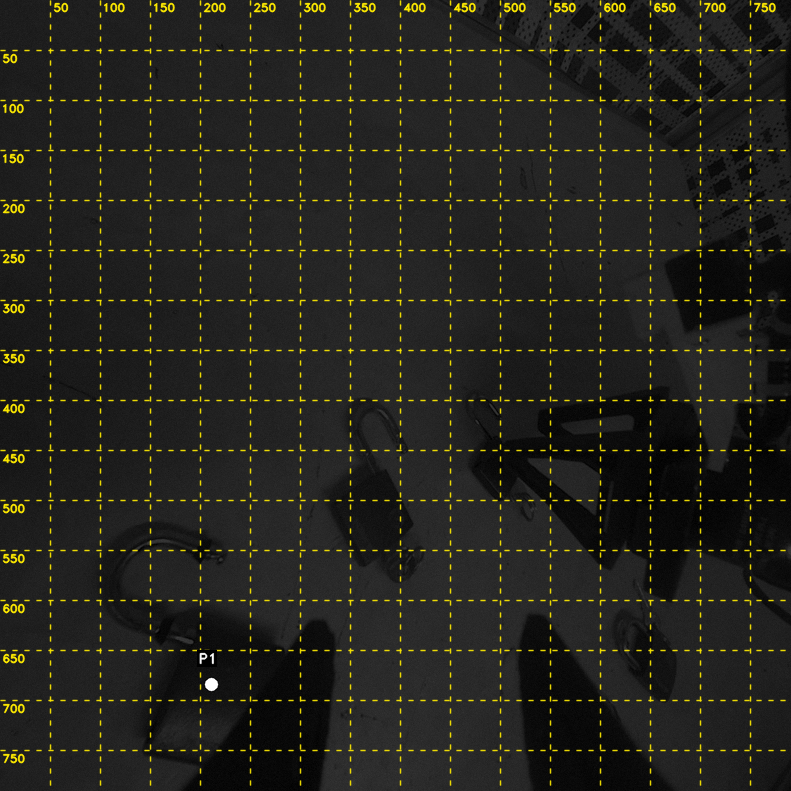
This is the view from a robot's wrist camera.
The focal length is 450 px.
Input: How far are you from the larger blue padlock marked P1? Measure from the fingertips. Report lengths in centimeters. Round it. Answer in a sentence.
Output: From the fingertips, the distance to the larger blue padlock marked P1 comes to 14 centimeters.
